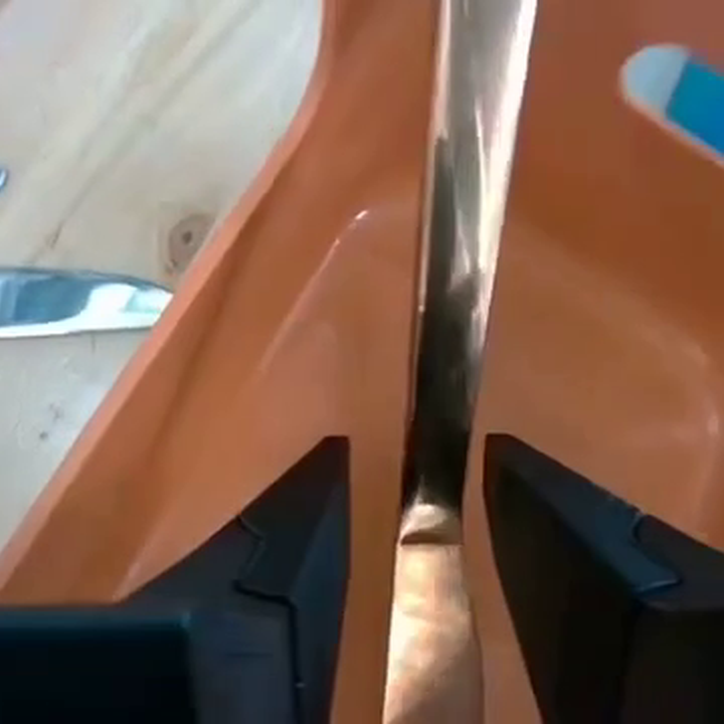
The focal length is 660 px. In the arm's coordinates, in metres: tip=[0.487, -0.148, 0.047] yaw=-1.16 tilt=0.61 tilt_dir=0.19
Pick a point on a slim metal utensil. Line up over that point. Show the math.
Slim metal utensil: at (455, 240)
Where the gripper would land: (430, 470)
Gap right in the picture ~ -0.001 m
Gap up in the picture ~ 0.032 m
Picture right, in the arm's axes = (cos(yaw), sin(yaw)) = (cos(-1.16), sin(-1.16)) = (0.399, -0.917)
Picture up, in the arm's axes = (-sin(yaw), cos(yaw)) = (0.917, 0.399)
Move = gap right * picture right + gap up * picture up = -0.001 * (0.399, -0.917) + 0.032 * (0.917, 0.399) = (0.029, 0.014) m
Goal = tip + move = (0.487, -0.148) + (0.029, 0.014) = (0.516, -0.134) m
Distance to move = sqrt(0.029**2 + 0.014**2) = 0.032 m
Already lined up (within 0.02 m)? 0.032 >= 0.02, so no
